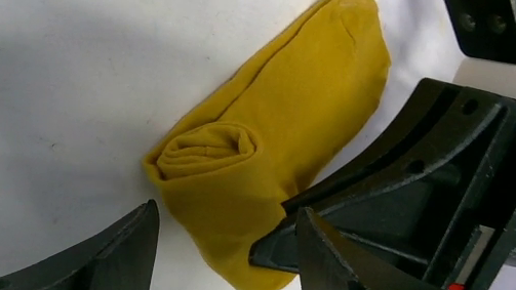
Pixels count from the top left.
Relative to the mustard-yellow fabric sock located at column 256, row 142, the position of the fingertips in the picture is lower.
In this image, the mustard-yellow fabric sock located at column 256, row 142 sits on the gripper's right.
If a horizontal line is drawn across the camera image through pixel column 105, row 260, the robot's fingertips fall above it.
